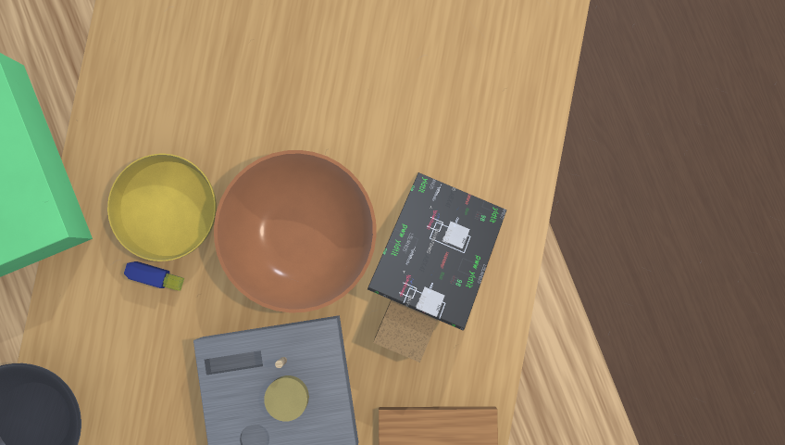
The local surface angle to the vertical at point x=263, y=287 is 33 deg.
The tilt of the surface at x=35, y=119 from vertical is 0 deg.
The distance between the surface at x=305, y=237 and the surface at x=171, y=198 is 0.13 m.
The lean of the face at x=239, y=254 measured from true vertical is 35 deg.
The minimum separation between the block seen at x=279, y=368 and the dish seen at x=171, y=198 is 0.07 m.
